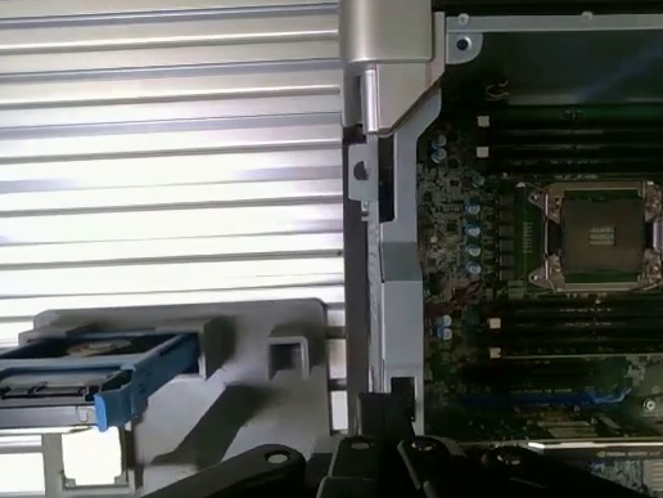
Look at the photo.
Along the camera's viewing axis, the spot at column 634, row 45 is 234mm out.
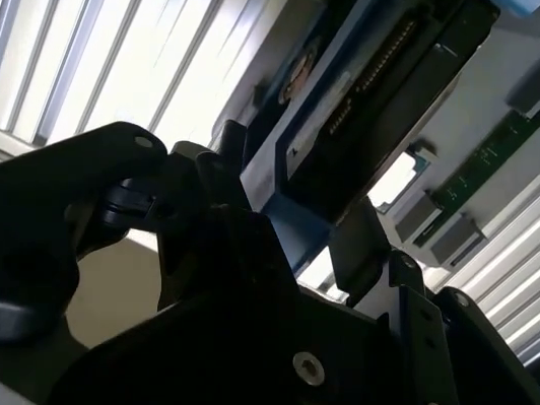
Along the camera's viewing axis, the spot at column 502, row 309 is 347mm out.
